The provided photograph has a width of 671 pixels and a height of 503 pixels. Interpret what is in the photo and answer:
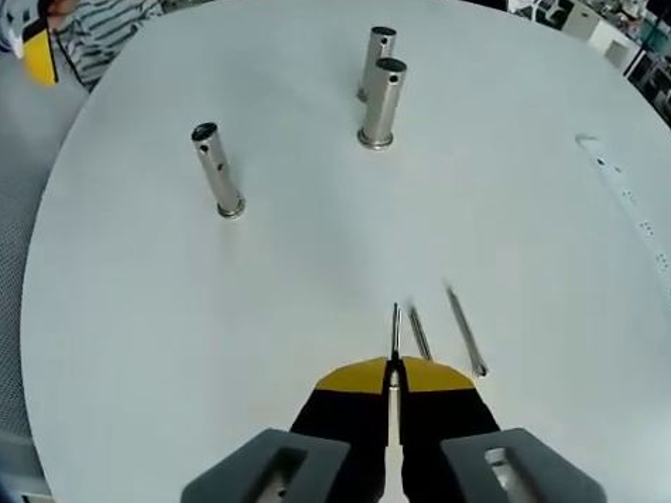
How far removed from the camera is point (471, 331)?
0.153 meters

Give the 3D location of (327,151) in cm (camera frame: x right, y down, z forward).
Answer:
(-0.7, -7.1, 20.5)

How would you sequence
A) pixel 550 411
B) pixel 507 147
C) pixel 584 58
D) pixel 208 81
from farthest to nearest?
pixel 584 58 → pixel 208 81 → pixel 507 147 → pixel 550 411

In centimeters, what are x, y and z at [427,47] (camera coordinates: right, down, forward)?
(10.6, -25.3, 29.4)

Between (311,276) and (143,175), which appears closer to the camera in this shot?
(311,276)

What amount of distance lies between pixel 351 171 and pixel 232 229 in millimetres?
87

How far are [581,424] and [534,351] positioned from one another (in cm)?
7.2

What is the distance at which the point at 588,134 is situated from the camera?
0.819 ft

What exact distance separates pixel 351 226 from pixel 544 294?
0.451 ft

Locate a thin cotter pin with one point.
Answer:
(396, 328)

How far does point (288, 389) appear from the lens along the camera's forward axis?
139 millimetres

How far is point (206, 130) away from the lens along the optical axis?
0.123 m

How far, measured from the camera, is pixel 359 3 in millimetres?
356

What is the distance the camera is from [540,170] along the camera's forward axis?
211 mm

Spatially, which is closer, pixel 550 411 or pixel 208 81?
pixel 550 411

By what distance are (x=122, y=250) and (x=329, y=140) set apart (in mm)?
170

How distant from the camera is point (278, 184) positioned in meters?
0.191

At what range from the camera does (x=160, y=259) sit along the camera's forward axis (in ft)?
0.539
